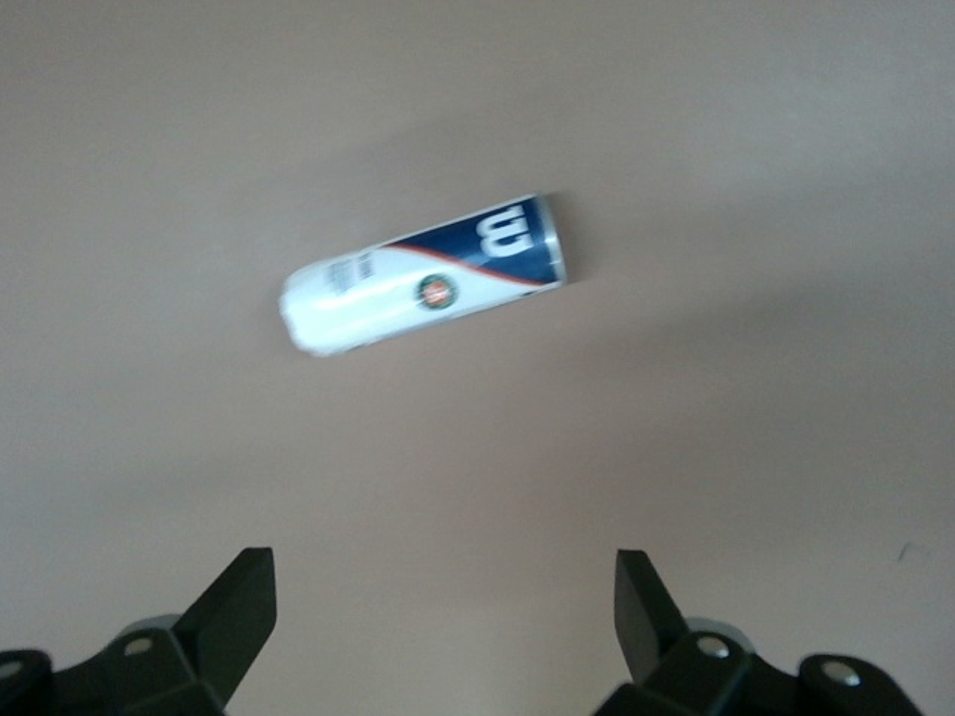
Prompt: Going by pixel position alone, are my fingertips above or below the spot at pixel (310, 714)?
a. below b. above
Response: b

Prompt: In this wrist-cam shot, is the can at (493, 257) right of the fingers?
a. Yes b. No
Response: a

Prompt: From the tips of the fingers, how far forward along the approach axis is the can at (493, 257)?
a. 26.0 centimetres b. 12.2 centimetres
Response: a

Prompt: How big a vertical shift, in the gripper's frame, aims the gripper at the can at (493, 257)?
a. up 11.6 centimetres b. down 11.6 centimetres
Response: a

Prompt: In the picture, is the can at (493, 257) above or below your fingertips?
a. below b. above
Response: b

